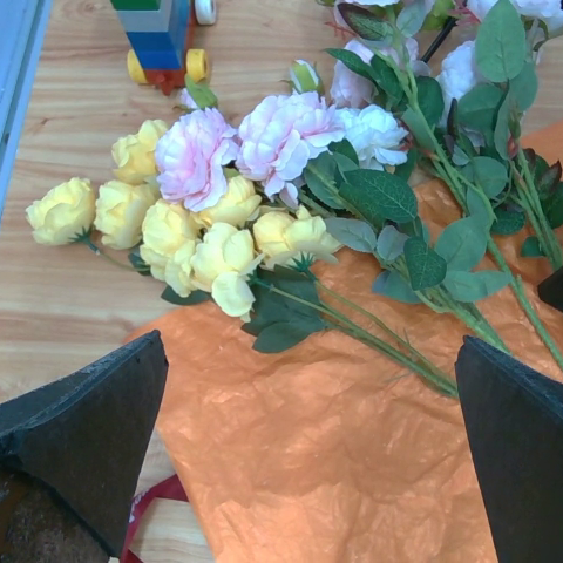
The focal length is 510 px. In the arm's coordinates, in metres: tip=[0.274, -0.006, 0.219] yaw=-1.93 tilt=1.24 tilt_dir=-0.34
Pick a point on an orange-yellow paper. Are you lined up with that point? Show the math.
Orange-yellow paper: at (318, 445)
Where the gripper would land if lowered straight down: (322, 417)
Gap right in the picture ≈ -0.003 m
Gap up in the picture ≈ -0.018 m
Picture right, in the arm's axes = (cos(yaw), sin(yaw)) = (cos(-1.93), sin(-1.93)) = (-0.352, -0.936)
Picture up, in the arm's axes = (-sin(yaw), cos(yaw)) = (0.936, -0.352)
Move = gap right × picture right + gap up × picture up = -0.003 × (-0.352, -0.936) + (-0.018) × (0.936, -0.352) = (-0.016, 0.009) m
Goal = tip + move = (0.274, -0.006) + (-0.016, 0.009) = (0.258, 0.003) m
Distance to move = √((-0.016)² + 0.009²) = 0.018 m
Lined up (within 0.02 m)? 0.018 < 0.02, so yes
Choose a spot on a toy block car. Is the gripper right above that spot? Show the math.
Toy block car: at (151, 63)
Where the gripper would land if lowered straight down: (322, 417)
Gap right in the picture ≈ -0.136 m
Gap up in the picture ≈ 0.264 m
Picture right, in the arm's axes = (cos(yaw), sin(yaw)) = (cos(-1.93), sin(-1.93)) = (-0.352, -0.936)
Picture up, in the arm's axes = (-sin(yaw), cos(yaw)) = (0.936, -0.352)
Move = gap right × picture right + gap up × picture up = -0.136 × (-0.352, -0.936) + 0.264 × (0.936, -0.352) = (0.295, 0.034) m
Goal = tip + move = (0.274, -0.006) + (0.295, 0.034) = (0.569, 0.028) m
Distance to move = √(0.295² + 0.034²) = 0.297 m
Lined up (within 0.02 m)? 0.297 ≥ 0.02, so no
